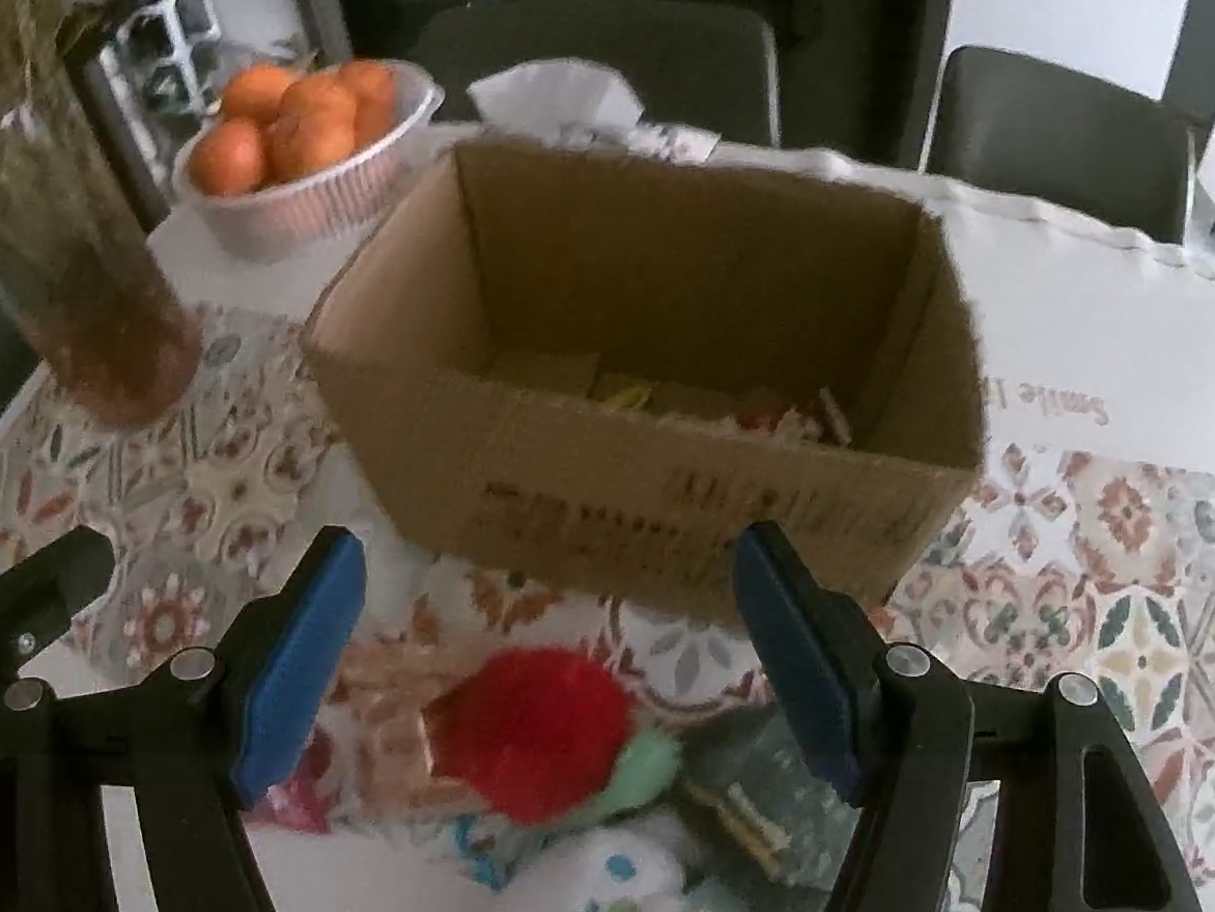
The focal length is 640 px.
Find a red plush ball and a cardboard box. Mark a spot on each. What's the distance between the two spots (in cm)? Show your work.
Red plush ball: pixel (533, 729), depth ~ 20.4 cm
Cardboard box: pixel (694, 275), depth ~ 31.3 cm
Difference in the image plane ~ 19.3 cm
Depth difference = 31.3 - 20.4 = 10.9 cm
Straight-line distance = sqrt(difference in the image plane**2 + depth difference**2) = sqrt(19.3**2 + 10.9**2) = 22.2 cm
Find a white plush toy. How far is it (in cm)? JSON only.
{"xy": [608, 907], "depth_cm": 16.3}
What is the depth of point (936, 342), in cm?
21.9
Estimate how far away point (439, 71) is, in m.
0.62
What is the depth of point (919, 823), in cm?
4.6
